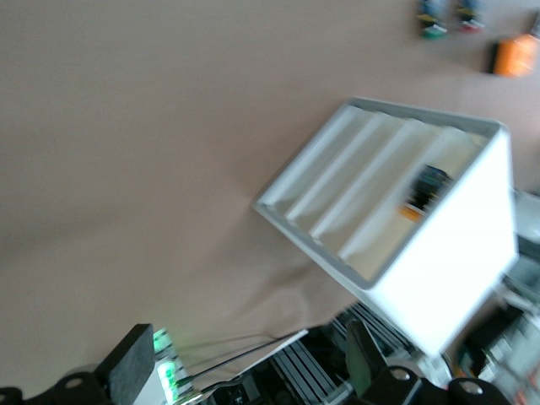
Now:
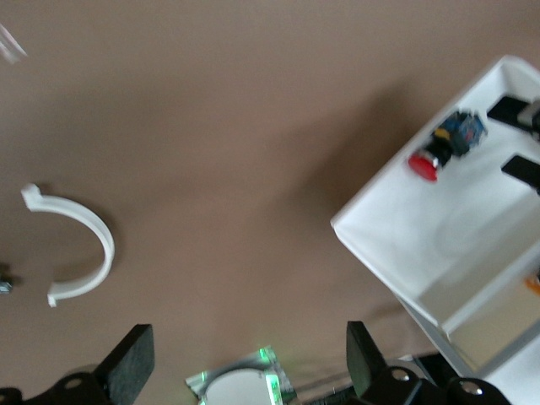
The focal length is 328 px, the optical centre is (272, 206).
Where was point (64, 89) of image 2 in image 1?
out of view
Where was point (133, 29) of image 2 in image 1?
out of view
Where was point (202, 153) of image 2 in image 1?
[88, 79]
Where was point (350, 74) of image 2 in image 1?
[247, 24]
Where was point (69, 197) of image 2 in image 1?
out of view
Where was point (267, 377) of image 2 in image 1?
[162, 366]
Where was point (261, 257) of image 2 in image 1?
[155, 216]
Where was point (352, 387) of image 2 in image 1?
[251, 371]
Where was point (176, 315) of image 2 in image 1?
[45, 291]
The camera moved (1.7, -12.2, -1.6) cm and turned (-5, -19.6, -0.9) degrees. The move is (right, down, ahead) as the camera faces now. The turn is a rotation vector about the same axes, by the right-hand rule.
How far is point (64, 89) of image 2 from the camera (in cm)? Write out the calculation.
Match in image 1: out of view, so can't triangulate
Estimated depth ≈ 38.0 cm
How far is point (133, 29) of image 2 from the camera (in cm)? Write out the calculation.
Match in image 1: out of view, so can't triangulate
Estimated depth ≈ 36.7 cm
